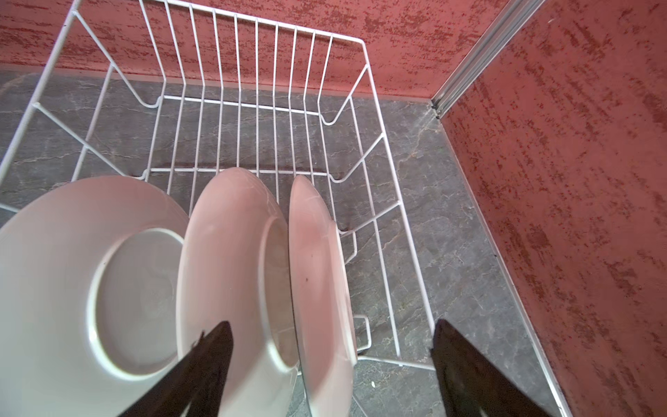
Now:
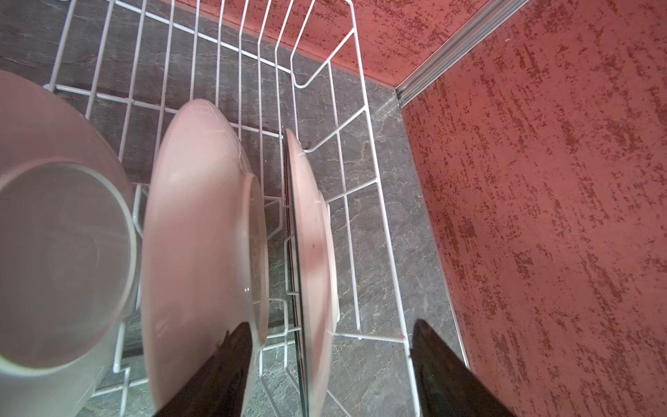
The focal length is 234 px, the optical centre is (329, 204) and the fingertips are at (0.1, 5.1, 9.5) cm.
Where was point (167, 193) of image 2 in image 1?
[197, 246]
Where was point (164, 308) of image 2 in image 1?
[194, 326]
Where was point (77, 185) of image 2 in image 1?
[158, 242]
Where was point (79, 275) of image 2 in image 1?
[161, 306]
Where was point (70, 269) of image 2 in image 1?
[155, 302]
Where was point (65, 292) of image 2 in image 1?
[152, 319]
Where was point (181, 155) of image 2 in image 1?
[209, 219]
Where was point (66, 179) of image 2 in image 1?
[152, 239]
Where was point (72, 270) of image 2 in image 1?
[156, 303]
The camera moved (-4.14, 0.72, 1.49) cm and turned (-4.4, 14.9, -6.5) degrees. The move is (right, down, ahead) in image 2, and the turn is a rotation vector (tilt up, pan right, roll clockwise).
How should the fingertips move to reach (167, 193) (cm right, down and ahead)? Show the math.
In image 1: (197, 246)
Lens distortion: small
Without the rotation = (197, 246) rotated by (4.4, -14.9, 6.5) degrees = (98, 212)
Disparity in x = 98 - 167 = -69 px
Pixels from centre = 98 - 329 = -231 px
Depth = (focal length * move right - pixels from centre * move ahead) / disparity = (234 * (-4.14) - (-231) * 1.49) / (-69) = (-968.76 - (-344.19)) / (-69) = -624.57 / (-69) = 9.1 cm
Right of the camera = (x - centre x) * depth / focal length = (167 - 329) * 9.1 / 234 = -6.3 cm
Down from the camera = (y - centre y) * depth / focal length = (193 - 204) * 9.1 / 234 = -0.4 cm
From the fingertips = (right, down, depth) - fingertips = (-6.3, -0.4, 9.1) - (0.1, 5.1, 9.5) = (-6.4, -5.5, -0.4) cm
Between the fingers? no
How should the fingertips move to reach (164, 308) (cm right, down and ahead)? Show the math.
In image 1: (194, 326)
Lens distortion: small
Without the rotation = (194, 326) rotated by (4.4, -14.9, 6.5) degrees = (88, 306)
Disparity in x = 88 - 164 = -76 px
Pixels from centre = 88 - 329 = -241 px
Depth = (focal length * move right - pixels from centre * move ahead) / disparity = (234 * (-4.14) - (-241) * 1.49) / (-76) = (-968.76 - (-359.09)) / (-76) = -609.67 / (-76) = 8.0 cm
Right of the camera: about -5.7 cm
Down from the camera: about 3.3 cm
From the fingertips = (right, down, depth) - fingertips = (-5.7, 3.3, 8.0) - (0.1, 5.1, 9.5) = (-5.8, -1.8, -1.5) cm
Between the fingers? no
